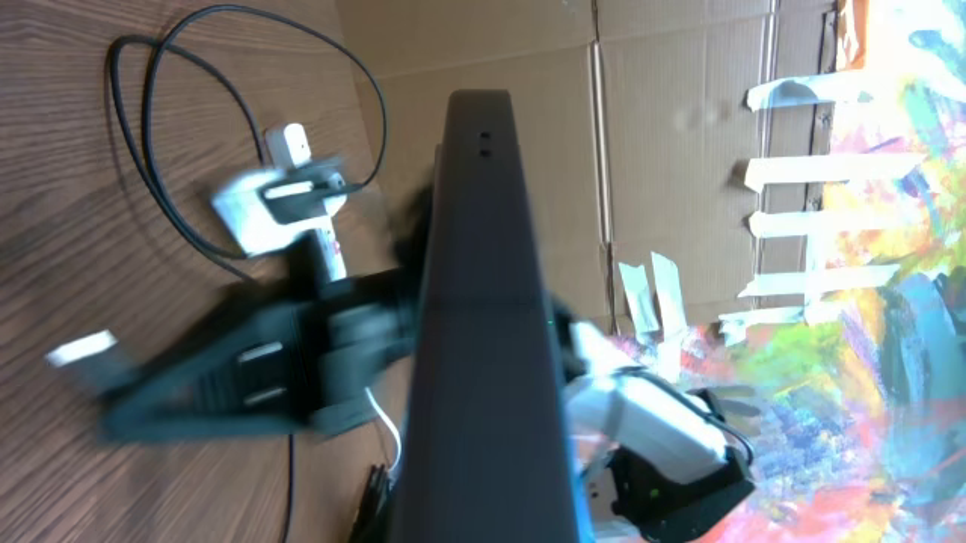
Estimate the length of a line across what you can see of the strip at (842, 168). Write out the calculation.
Physical span ≈ 33.6 cm
Edge pixels: (744, 176), (918, 163)
Span in the image = sqrt((918 - 744)^2 + (176 - 163)^2) = 174 px
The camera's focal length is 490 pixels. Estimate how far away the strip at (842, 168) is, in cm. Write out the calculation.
Distance = focal length * physical span / span in the image = 490 * 33.6 / 174 = 94.6 cm
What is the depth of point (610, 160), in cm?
95.0
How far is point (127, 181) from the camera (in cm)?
34.0
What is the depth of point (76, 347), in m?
0.28
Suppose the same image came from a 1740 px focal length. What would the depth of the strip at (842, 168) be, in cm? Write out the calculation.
Distance = focal length * physical span / span in the image = 1740 * 33.6 / 174 = 336.0 cm
